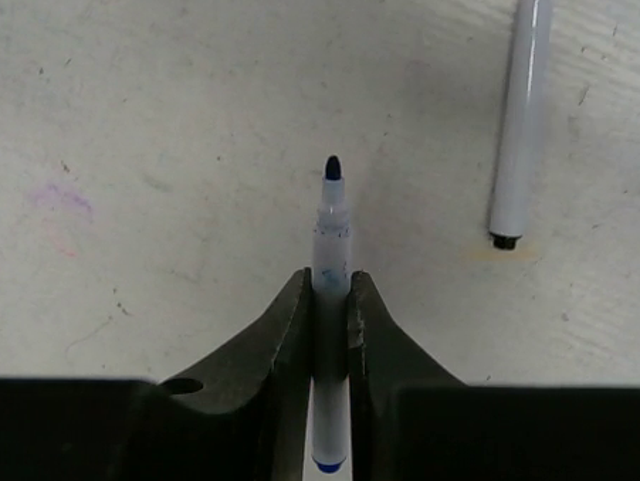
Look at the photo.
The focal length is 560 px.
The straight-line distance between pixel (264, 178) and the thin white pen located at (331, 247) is 5 cm.
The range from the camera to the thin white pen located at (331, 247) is 14 cm.
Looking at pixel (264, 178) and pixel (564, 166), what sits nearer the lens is pixel (564, 166).
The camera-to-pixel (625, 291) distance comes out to 17 cm.
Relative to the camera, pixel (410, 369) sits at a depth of 8 cm.
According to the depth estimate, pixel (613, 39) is 15 cm from the camera.
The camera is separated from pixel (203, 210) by 20 cm.
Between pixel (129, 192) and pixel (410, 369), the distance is 15 cm.
